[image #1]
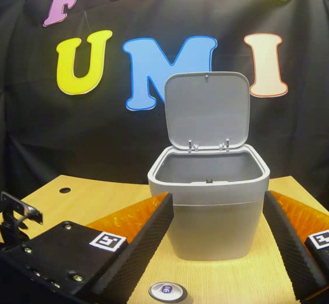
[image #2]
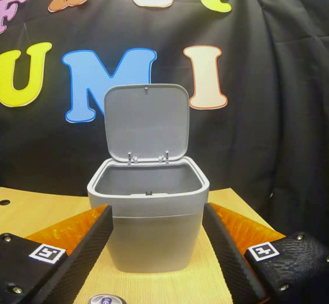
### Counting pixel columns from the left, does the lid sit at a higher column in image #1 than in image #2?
Yes.

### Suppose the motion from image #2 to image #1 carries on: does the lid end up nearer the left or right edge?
Right.

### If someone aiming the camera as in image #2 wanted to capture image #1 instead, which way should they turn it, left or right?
Left.

